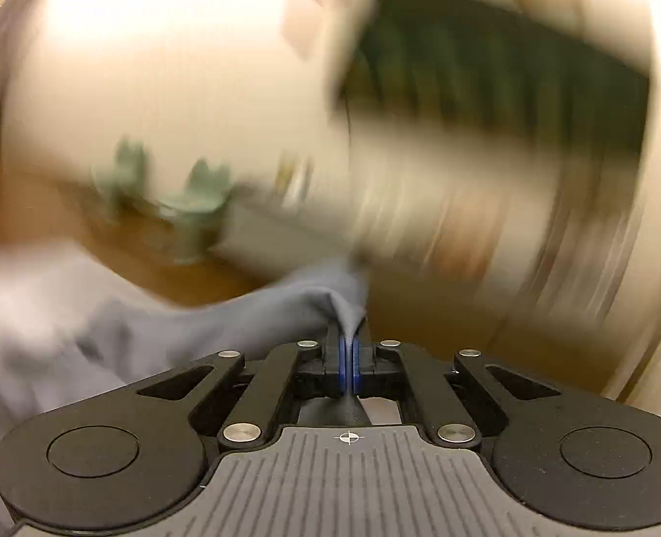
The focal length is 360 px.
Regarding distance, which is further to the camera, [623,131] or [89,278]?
[623,131]

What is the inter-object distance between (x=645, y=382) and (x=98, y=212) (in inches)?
118.59

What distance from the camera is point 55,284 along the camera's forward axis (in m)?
0.482

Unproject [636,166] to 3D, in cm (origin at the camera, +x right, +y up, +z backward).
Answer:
(126.1, 41.2, -105.3)

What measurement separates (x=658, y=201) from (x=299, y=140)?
1.738 m

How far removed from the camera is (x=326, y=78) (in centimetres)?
153.3

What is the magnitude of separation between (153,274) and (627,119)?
2.138 meters

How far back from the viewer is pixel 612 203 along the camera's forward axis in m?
1.158

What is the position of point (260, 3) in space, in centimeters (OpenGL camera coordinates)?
(-39.3, 138.9, -151.4)

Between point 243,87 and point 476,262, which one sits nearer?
point 476,262

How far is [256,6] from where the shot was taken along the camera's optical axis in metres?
1.526

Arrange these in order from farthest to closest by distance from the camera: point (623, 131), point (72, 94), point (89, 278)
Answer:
point (72, 94) > point (623, 131) > point (89, 278)

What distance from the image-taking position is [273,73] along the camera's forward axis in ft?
5.283

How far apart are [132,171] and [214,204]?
814 millimetres

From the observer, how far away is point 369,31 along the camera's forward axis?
4.338 feet

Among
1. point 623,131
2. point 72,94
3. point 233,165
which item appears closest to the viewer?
point 623,131

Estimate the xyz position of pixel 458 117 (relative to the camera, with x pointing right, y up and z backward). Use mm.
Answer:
(510, 606, -1303)

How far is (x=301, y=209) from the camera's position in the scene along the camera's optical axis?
1394 mm

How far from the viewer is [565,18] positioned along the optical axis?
0.990m

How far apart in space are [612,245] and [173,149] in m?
2.398

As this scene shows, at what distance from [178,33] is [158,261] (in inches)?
55.21

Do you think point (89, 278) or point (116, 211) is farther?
point (116, 211)

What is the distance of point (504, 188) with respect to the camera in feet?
4.536
